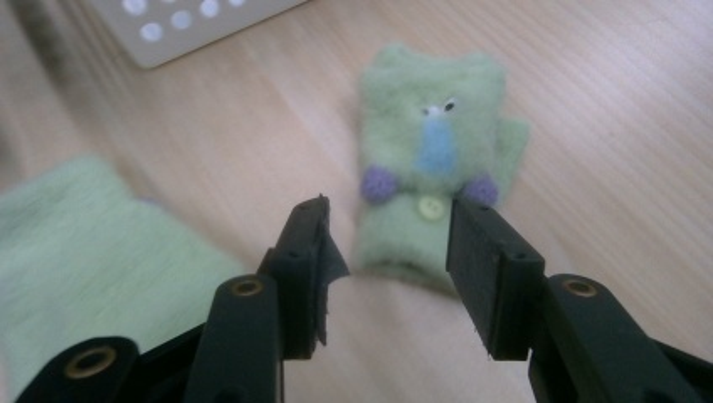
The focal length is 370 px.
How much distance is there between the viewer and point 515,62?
207 millimetres

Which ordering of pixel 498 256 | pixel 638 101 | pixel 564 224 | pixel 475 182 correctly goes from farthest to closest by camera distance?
pixel 638 101
pixel 564 224
pixel 475 182
pixel 498 256

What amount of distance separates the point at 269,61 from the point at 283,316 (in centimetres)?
16.3

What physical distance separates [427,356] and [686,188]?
0.520 feet

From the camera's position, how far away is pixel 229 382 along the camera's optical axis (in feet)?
0.159

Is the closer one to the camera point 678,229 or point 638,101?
point 678,229

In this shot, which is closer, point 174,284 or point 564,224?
point 174,284

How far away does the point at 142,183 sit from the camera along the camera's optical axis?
168mm

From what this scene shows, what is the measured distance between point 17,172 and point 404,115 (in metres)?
0.179

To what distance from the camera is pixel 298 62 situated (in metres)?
0.199

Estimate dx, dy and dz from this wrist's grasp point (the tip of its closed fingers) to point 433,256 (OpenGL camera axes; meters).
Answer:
(0.021, -0.015, -0.031)

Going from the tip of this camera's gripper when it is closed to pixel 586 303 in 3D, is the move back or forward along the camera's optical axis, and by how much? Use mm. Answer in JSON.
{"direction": "back", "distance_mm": 50}

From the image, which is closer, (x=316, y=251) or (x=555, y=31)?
(x=316, y=251)

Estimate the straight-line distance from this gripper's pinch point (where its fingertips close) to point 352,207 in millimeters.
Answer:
58

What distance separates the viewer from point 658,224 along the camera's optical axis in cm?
17.5

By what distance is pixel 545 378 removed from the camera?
6.6cm

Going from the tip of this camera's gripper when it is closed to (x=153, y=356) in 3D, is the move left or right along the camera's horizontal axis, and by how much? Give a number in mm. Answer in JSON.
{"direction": "left", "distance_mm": 43}

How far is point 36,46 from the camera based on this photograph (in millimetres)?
193

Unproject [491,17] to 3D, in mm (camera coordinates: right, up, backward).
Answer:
(82, 111, -220)

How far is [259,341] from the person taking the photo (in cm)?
5.5

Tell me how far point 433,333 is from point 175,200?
0.127m

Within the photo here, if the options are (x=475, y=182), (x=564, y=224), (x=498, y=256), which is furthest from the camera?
(x=564, y=224)

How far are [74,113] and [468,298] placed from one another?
201mm

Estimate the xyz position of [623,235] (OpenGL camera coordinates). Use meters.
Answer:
(0.126, -0.016, -0.171)

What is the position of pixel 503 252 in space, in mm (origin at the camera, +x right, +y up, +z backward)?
(29, -10, -73)

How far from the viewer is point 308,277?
7.2cm

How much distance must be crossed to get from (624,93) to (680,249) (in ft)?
0.295
